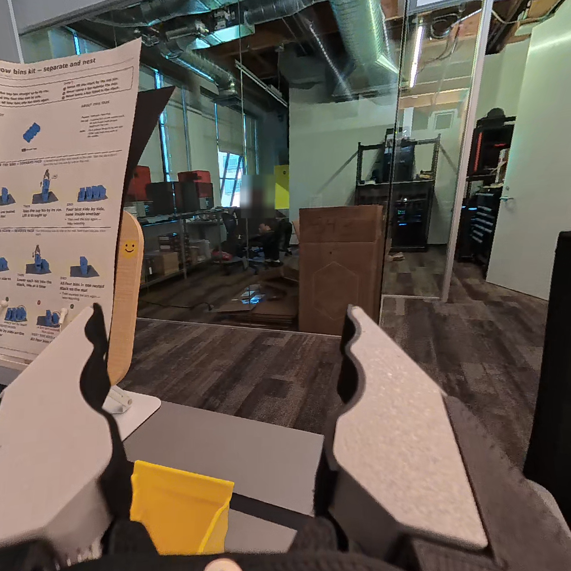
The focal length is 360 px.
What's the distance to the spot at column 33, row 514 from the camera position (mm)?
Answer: 52 millimetres
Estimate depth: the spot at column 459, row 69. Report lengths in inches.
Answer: 169.6 inches
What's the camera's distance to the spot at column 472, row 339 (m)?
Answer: 2.854 metres
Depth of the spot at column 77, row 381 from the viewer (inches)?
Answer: 3.2 inches
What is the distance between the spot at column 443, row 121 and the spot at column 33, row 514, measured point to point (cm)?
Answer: 493.7 centimetres
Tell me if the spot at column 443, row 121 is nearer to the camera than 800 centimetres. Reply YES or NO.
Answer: YES
